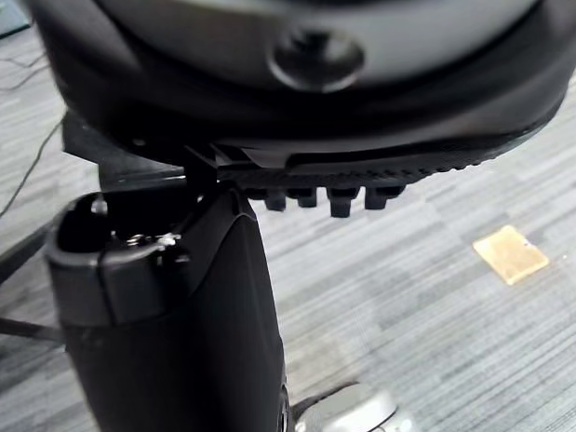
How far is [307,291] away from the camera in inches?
27.25

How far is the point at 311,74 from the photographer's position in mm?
45

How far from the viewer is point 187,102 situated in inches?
1.81

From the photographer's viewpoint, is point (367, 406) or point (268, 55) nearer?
point (268, 55)

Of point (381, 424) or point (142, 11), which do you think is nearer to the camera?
point (142, 11)

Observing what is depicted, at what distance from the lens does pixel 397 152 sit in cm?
6.0

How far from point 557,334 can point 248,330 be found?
801 millimetres

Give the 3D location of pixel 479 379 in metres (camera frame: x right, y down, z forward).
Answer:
(0.387, 0.330, 0.547)

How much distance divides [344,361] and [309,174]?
2.068 ft

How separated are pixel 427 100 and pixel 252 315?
0.054 metres

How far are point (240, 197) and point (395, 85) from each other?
0.036m

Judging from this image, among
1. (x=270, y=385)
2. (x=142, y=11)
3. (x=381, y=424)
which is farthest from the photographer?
(x=381, y=424)

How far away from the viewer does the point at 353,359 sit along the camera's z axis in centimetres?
59.7

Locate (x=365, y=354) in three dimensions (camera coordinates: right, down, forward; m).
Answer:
(0.168, 0.301, 0.601)

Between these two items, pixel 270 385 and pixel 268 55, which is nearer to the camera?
pixel 268 55

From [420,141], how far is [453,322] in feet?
2.300

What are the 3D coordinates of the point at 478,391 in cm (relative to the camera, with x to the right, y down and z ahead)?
(37.9, 34.9, 53.7)

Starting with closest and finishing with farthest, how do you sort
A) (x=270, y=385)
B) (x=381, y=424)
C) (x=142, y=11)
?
(x=142, y=11) < (x=270, y=385) < (x=381, y=424)

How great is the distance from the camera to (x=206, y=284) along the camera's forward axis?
0.047 metres

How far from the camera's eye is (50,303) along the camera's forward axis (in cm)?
74.4

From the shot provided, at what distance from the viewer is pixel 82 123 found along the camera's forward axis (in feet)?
0.179

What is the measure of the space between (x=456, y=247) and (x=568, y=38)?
2.525 feet

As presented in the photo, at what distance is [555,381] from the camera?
522mm
